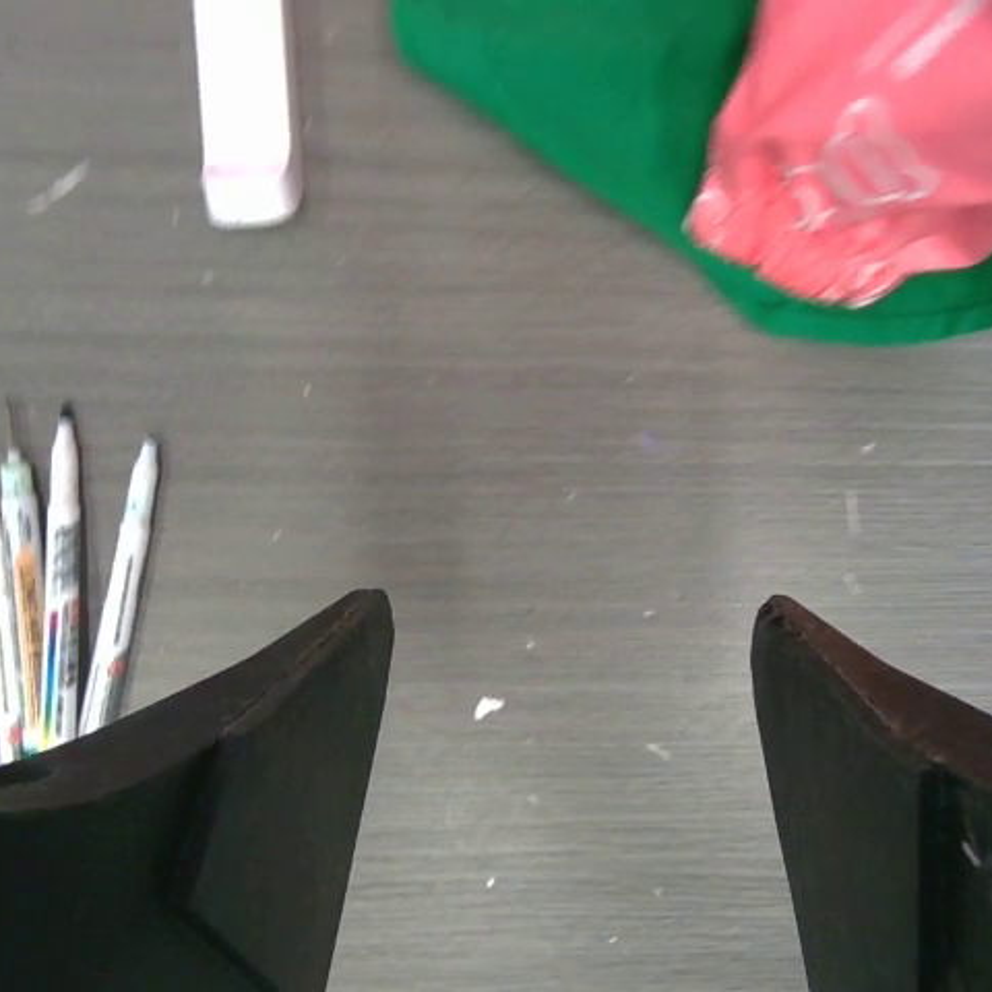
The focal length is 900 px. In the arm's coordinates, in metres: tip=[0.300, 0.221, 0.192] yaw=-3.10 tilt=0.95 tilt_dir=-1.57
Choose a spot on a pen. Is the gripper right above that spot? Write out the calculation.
Pen: pixel (127, 548)
Where the gripper would land: (544, 594)
Gap right in the image ~ -0.146 m
Gap up in the image ~ 0.017 m
Image right, in the arm's axes = (cos(yaw), sin(yaw)) = (cos(-3.10), sin(-3.10)) = (-0.999, -0.042)
Image up, in the arm's axes = (-sin(yaw), cos(yaw)) = (0.042, -0.999)
Move = gap right * image right + gap up * image up = -0.146 * (-0.999, -0.042) + 0.017 * (0.042, -0.999) = (0.147, -0.011) m
New position = tip + move = (0.300, 0.221) + (0.147, -0.011) = (0.447, 0.210) m
Distance to move = sqrt(0.147**2 + (-0.011)**2) = 0.147 m
Lined up (within 0.02 m)? 0.147 >= 0.02, so no
